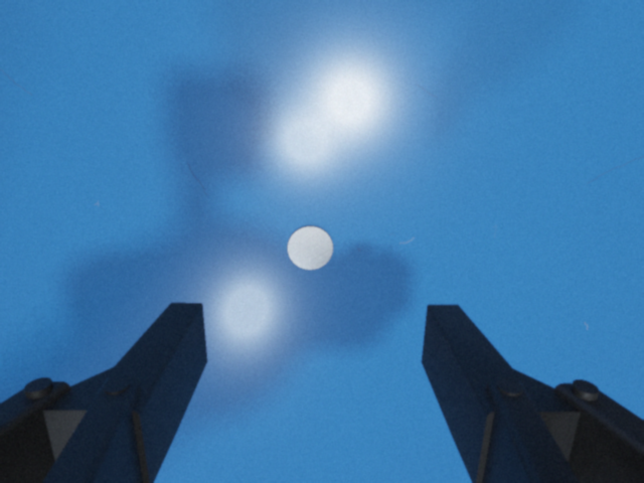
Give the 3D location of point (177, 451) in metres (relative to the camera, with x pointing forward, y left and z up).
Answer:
(0.258, 0.092, -0.133)

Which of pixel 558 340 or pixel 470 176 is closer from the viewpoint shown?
pixel 470 176

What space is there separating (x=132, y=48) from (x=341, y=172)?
11.4cm

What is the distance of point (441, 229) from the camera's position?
22.1cm

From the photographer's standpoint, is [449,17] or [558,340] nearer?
[449,17]

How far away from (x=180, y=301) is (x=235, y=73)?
0.407 feet

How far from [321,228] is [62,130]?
136 mm

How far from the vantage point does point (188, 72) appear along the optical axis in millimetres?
193

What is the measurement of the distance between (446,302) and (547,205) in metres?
0.075

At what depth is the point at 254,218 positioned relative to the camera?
215 mm

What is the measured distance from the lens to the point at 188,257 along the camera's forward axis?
0.220 metres

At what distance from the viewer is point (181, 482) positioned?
0.266 meters

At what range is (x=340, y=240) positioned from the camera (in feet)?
0.724

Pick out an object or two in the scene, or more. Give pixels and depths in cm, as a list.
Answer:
- coin (310, 248): 21.9 cm

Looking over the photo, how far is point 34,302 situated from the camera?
22.4cm

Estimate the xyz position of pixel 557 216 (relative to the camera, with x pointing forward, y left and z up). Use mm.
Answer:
(222, -128, 13)

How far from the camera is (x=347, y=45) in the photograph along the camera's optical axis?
19.2 cm
